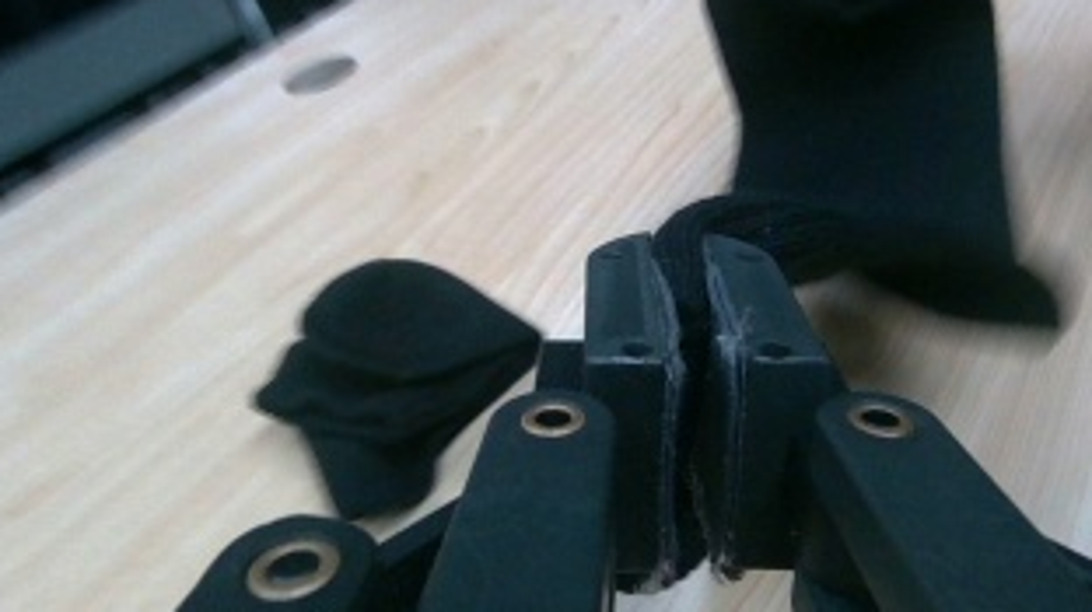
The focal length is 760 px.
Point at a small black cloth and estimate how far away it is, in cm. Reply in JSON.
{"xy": [414, 351], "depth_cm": 24.2}
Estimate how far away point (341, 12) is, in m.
0.592
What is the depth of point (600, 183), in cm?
34.3
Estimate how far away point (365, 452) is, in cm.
22.9
